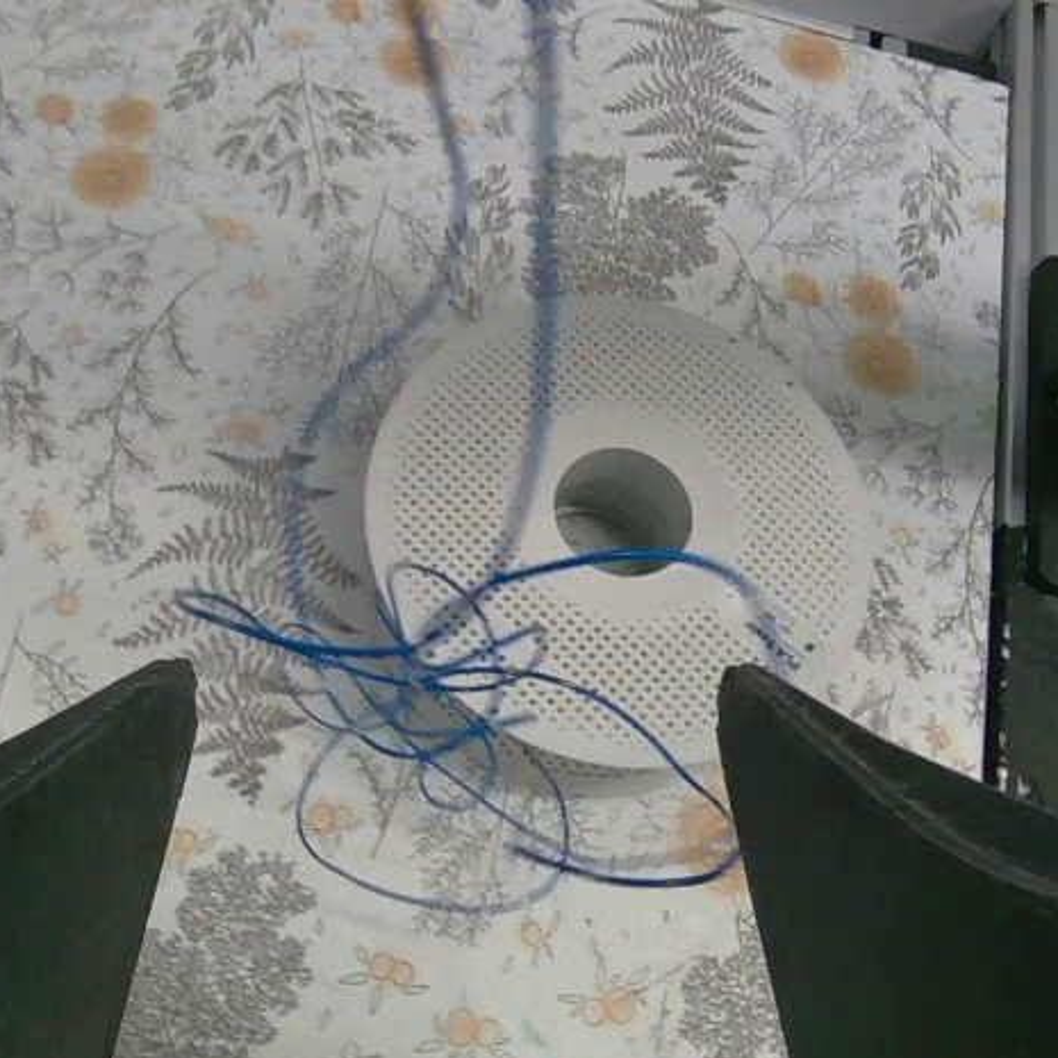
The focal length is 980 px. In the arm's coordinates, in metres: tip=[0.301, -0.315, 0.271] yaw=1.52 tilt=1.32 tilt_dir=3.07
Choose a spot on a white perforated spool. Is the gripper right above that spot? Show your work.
White perforated spool: pixel (670, 392)
Going straight down, the gripper lands at: (406, 892)
Error right in the picture ≈ 0.100 m
Error up in the picture ≈ 0.188 m
Picture right, in the arm's axes = (cos(yaw), sin(yaw)) = (cos(1.52), sin(1.52)) = (0.051, 0.999)
Picture up, in the arm's axes = (-sin(yaw), cos(yaw)) = (-0.999, 0.051)
Move = error right × picture right + error up × picture up = 0.100 × (0.051, 0.999) + 0.188 × (-0.999, 0.051) = (-0.183, 0.109) m
Target = tip + move = (0.301, -0.315) + (-0.183, 0.109) = (0.118, -0.206) m
Distance to move = √((-0.183)² + 0.109²) = 0.213 m
Lined up (within 0.02 m)? 0.213 ≥ 0.02, so no
